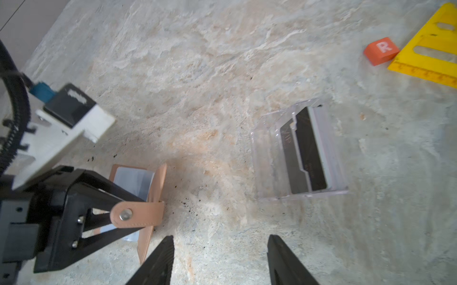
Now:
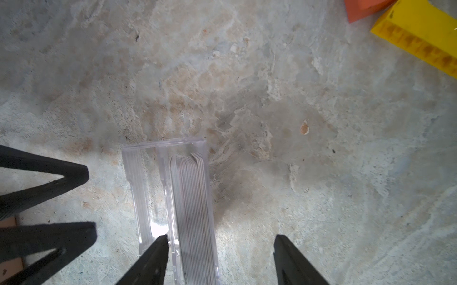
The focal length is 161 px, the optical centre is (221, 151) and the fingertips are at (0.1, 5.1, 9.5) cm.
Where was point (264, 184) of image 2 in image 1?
[342, 152]
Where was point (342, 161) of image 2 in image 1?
[395, 135]
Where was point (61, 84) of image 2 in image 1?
[202, 101]
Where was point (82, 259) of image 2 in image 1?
[197, 217]
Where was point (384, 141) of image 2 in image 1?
[420, 121]
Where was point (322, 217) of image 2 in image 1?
[393, 173]
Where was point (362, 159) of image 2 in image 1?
[409, 132]
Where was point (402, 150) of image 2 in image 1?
[436, 126]
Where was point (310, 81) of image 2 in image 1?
[359, 92]
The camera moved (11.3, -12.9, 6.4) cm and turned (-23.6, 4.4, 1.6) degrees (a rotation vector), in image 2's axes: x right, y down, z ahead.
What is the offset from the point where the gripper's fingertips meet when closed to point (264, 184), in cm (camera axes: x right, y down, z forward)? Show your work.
Same point in image 1: (342, 152)
Lens distortion: small
With the camera's turn undone = (342, 152) rotated by (23.6, -4.4, -1.6) degrees = (332, 80)
Shift in y = 80 − 184 = -104 px
Pixels from centre = 80 − 151 = -71 px
Depth = (focal length × move down − pixels from centre × move ahead) / shift = (161 × (-12.9) − (-71) × 6.4) / (-104) = (-2076.9 − (-454.4)) / (-104) = -1622.5 / (-104) = 15.6 cm
Right of the camera ≈ 4.2 cm
Down from the camera ≈ 3.0 cm
Offset = (right, down, depth) − fingertips = (4.2, 3.0, 15.6) − (0.1, 5.1, 9.5) = (4.1, -2.1, 6.1) cm
Between the fingers? no
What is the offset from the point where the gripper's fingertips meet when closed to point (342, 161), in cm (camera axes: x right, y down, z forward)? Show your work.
Same point in image 1: (395, 135)
Lens distortion: small
With the camera's turn undone = (395, 135) rotated by (23.6, -4.4, -1.6) degrees = (390, 60)
Shift in y = 60 − 161 = -101 px
Pixels from centre = 60 − 151 = -91 px
Depth = (focal length × move down − pixels from centre × move ahead) / shift = (161 × (-12.9) − (-91) × 6.4) / (-101) = (-2076.9 − (-582.4)) / (-101) = -1494.5 / (-101) = 14.8 cm
Right of the camera = (x − centre x) × depth / focal length = (342 − 221) × 14.8 / 161 = 11.1 cm
Down from the camera = (y − centre y) × depth / focal length = (161 − 151) × 14.8 / 161 = 0.9 cm
Offset = (right, down, depth) − fingertips = (11.1, 0.9, 14.8) − (0.1, 5.1, 9.5) = (11.0, -4.2, 5.3) cm
Between the fingers? no
